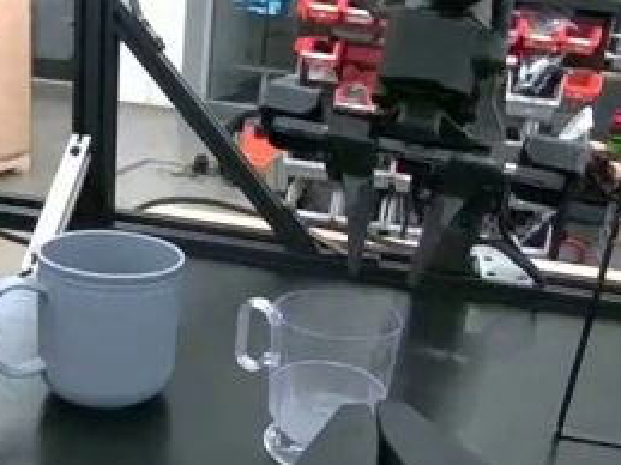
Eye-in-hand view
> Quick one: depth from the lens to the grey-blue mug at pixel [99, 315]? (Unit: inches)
approximately 17.1 in
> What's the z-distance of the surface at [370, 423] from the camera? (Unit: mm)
approximately 96 mm
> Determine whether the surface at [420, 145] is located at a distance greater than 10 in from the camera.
yes
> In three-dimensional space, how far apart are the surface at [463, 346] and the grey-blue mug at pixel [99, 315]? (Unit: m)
approximately 0.302 m
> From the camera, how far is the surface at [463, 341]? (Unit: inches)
approximately 24.6 in
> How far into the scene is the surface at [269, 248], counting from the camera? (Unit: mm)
approximately 776 mm
